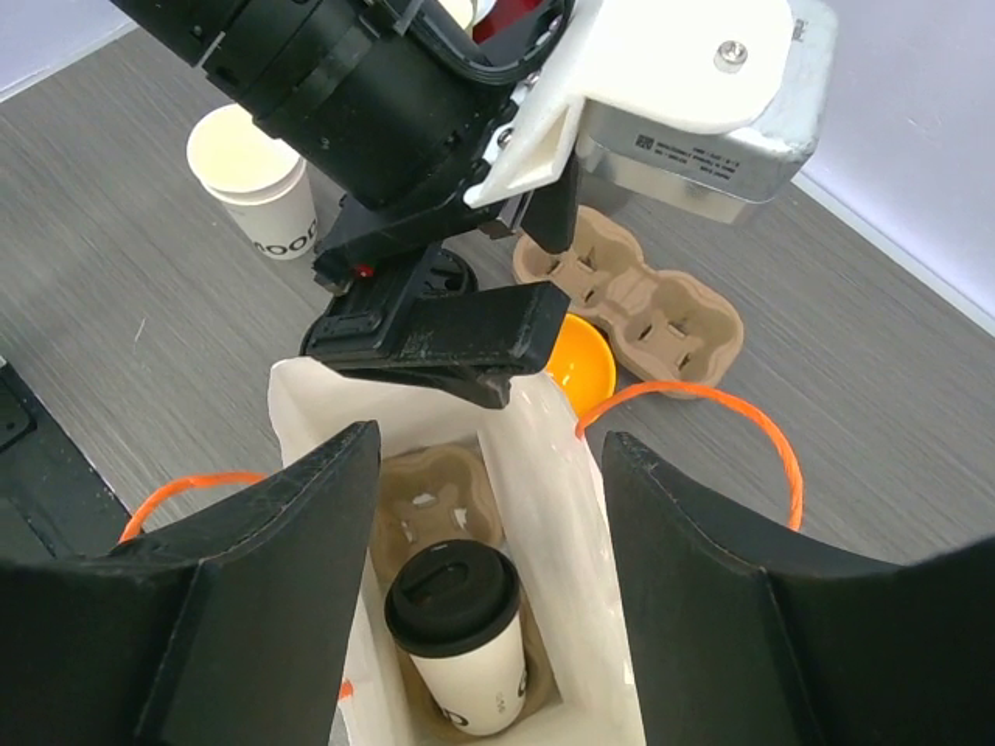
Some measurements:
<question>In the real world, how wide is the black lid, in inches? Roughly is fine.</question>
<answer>3 inches</answer>
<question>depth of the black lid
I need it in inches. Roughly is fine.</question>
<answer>15 inches</answer>
